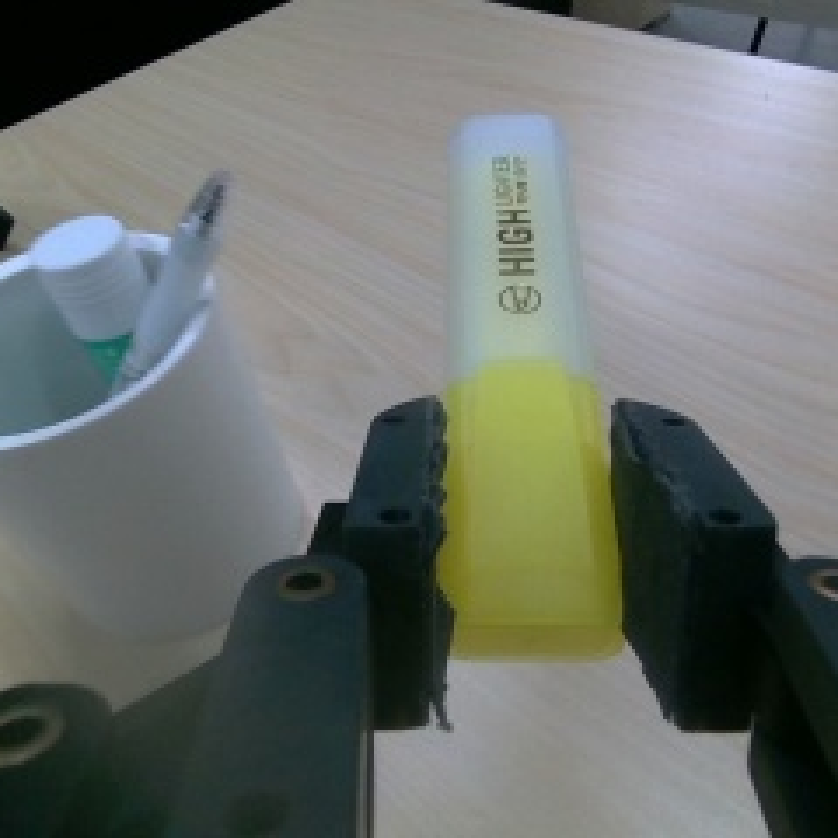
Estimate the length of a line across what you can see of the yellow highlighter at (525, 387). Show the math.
Physical span ≈ 2.2 cm
Endpoints: (448, 387), (591, 387)
Span in pixels = 591 - 448 = 143 px
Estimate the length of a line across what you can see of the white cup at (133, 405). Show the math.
Physical span ≈ 7.9 cm
Endpoints: (8, 537), (223, 312)
Span in pixels = √((223 - 8)² + (537 - 312)²) = 311 px
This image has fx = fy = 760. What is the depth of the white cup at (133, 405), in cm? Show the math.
Distance from the camera = focal length · physical span / span in pixels = 760 · 7.9 / 311 = 19.3 cm
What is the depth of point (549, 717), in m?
0.207
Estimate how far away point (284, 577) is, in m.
0.071
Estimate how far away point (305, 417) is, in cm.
29.8
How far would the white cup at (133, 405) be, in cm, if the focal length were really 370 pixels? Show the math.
Distance from the camera = focal length · physical span / span in pixels = 370 · 7.9 / 311 = 9.4 cm
